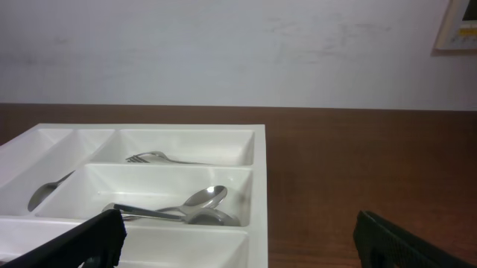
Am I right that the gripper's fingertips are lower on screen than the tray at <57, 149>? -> yes
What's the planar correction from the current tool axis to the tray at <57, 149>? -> left by 29.8 cm, down by 11.7 cm
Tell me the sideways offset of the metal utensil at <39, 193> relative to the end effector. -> left by 28.3 cm
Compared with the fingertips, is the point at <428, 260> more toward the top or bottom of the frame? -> bottom
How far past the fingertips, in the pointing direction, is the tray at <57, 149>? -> 27.5 cm
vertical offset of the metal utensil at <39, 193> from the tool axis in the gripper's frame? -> down by 15.0 cm
